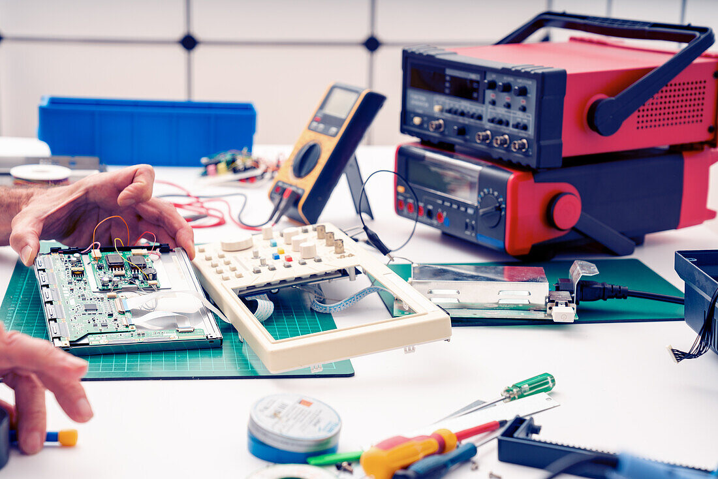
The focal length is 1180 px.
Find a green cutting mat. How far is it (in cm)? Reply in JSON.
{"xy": [593, 309], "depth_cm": 121.8}
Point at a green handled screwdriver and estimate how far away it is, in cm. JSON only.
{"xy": [512, 393], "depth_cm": 103.6}
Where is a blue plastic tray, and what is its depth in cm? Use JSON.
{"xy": [145, 128], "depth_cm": 169.9}
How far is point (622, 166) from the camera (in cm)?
134.5
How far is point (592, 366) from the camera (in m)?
1.099
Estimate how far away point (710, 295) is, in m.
1.066
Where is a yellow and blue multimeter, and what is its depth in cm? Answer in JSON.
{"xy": [328, 152], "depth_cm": 143.1}
